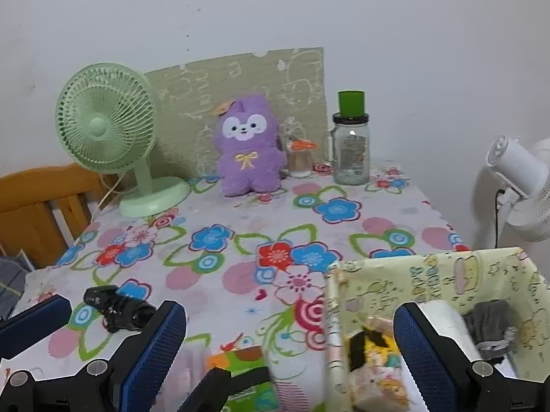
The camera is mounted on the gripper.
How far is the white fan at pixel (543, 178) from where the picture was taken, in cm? 53.1 cm
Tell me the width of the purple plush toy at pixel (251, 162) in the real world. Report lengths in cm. 12.4 cm
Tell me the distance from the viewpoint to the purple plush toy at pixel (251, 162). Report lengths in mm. 580 mm
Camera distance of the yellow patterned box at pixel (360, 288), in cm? 25.0 cm
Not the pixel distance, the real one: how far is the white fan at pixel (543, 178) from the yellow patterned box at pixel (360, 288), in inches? 25.3 in
